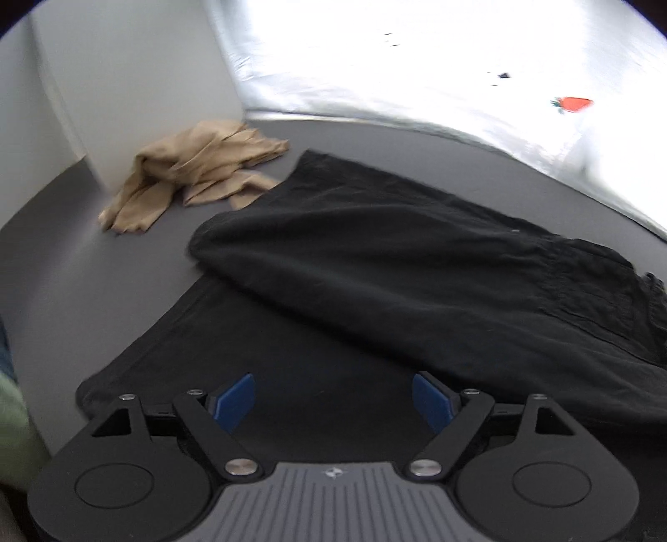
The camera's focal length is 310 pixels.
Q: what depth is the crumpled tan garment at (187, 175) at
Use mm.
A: 399 mm
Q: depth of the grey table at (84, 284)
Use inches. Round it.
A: 12 in
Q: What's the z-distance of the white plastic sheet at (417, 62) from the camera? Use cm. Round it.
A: 42 cm
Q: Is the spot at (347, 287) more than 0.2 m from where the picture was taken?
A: yes
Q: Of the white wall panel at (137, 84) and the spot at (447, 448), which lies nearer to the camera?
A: the spot at (447, 448)
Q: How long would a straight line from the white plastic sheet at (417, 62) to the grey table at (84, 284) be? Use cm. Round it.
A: 63 cm
